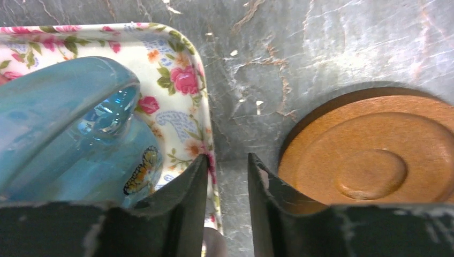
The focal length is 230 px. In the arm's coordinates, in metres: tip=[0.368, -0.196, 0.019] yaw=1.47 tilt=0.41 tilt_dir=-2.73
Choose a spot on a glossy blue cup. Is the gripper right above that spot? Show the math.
Glossy blue cup: at (64, 123)
Spot straight below the gripper: (229, 151)
Offset right in the picture ≈ -0.048 m
Offset up in the picture ≈ 0.052 m
Picture right, in the arm's axes = (cos(yaw), sin(yaw)) = (cos(1.47), sin(1.47)) = (0.101, 0.995)
Picture up, in the arm's axes = (-sin(yaw), cos(yaw)) = (-0.995, 0.101)
Move = offset right · picture right + offset up · picture up = -0.048 · (0.101, 0.995) + 0.052 · (-0.995, 0.101) = (-0.057, -0.043) m
New position = tip + move = (0.368, -0.196) + (-0.057, -0.043) = (0.311, -0.239) m
Length of the move = √((-0.057)² + (-0.043)²) = 0.071 m
Lined up (within 0.02 m)? 0.071 ≥ 0.02, so no
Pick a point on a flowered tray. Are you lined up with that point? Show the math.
Flowered tray: at (182, 80)
Spot straight below the gripper: (229, 151)
Offset right in the picture ≈ -0.026 m
Offset up in the picture ≈ 0.050 m
Picture right, in the arm's axes = (cos(yaw), sin(yaw)) = (cos(1.47), sin(1.47)) = (0.101, 0.995)
Picture up, in the arm's axes = (-sin(yaw), cos(yaw)) = (-0.995, 0.101)
Move = offset right · picture right + offset up · picture up = -0.026 · (0.101, 0.995) + 0.050 · (-0.995, 0.101) = (-0.052, -0.021) m
New position = tip + move = (0.368, -0.196) + (-0.052, -0.021) = (0.316, -0.217) m
Length of the move = √((-0.052)² + (-0.021)²) = 0.056 m
Lined up (within 0.02 m)? 0.056 ≥ 0.02, so no
